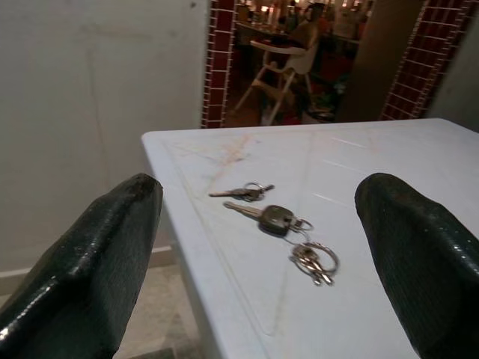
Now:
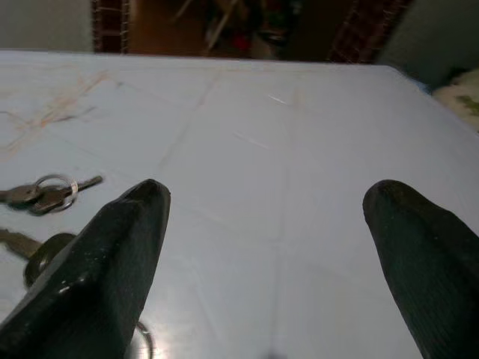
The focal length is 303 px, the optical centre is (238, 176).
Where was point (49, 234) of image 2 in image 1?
[261, 209]
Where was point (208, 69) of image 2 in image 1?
[305, 130]
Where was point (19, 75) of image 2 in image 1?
[204, 140]
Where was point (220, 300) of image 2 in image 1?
[366, 242]
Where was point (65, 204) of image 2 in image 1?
[259, 197]
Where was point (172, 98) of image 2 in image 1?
[291, 147]
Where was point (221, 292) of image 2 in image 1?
[365, 239]
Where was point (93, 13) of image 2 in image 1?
[204, 108]
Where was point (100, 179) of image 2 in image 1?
[273, 186]
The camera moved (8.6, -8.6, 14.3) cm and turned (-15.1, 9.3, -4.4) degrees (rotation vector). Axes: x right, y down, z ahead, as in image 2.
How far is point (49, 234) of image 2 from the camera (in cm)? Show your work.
Same point in image 1: (261, 209)
Lens distortion: small
Corrected for the turn = (261, 209) rotated by (15.1, -9.3, 4.4) degrees = (212, 128)
Parallax in x = 212 - 49 = 163 px
Pixels from centre = 212 - 238 = -26 px
Depth = (focal length × move right - pixels from centre × move ahead) / parallax = (303 × 8.6 - (-26) × 14.3) / 163 = (2605.8 - (-371.8)) / 163 = 2977.6 / 163 = 18.3 cm
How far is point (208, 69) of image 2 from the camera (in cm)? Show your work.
Same point in image 1: (305, 130)
Lens distortion: small
Corrected for the turn = (305, 130) rotated by (15.1, -9.3, 4.4) degrees = (264, 49)
Parallax in x = 264 - 208 = 56 px
Pixels from centre = 264 - 238 = 26 px
Depth = (focal length × move right - pixels from centre × move ahead) / parallax = (303 × 8.6 - 26 × 14.3) / 56 = (2605.8 - 371.8) / 56 = 2234 / 56 = 39.9 cm
